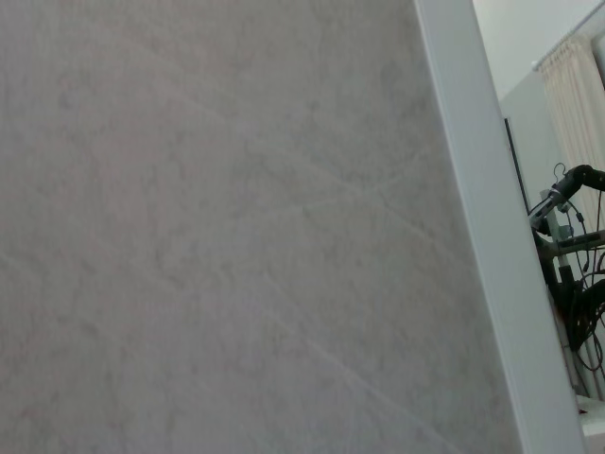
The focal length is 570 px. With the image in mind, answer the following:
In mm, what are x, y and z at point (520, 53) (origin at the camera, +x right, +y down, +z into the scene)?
(1181, -973, 3220)

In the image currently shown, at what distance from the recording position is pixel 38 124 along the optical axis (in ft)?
1.866

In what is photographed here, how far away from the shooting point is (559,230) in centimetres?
183.1

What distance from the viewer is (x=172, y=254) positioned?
56.5cm

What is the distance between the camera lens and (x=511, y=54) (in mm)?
3280

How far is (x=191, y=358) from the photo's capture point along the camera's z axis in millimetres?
556

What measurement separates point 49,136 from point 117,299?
0.571 ft

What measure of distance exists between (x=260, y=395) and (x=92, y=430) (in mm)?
160

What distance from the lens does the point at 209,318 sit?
56.1cm

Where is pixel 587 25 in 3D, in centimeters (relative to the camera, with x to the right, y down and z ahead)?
(138.6, -100.8, 286.9)

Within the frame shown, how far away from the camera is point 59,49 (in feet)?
1.889

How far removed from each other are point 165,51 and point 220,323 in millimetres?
278

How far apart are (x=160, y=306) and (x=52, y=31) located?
29.5 centimetres

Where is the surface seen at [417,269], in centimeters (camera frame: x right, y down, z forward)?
(11.0, 4.1, 57.6)

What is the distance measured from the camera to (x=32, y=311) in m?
0.552

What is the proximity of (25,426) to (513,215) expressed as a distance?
0.514 metres

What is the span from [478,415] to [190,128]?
1.319 ft

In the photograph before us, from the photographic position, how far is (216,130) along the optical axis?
1.896 ft
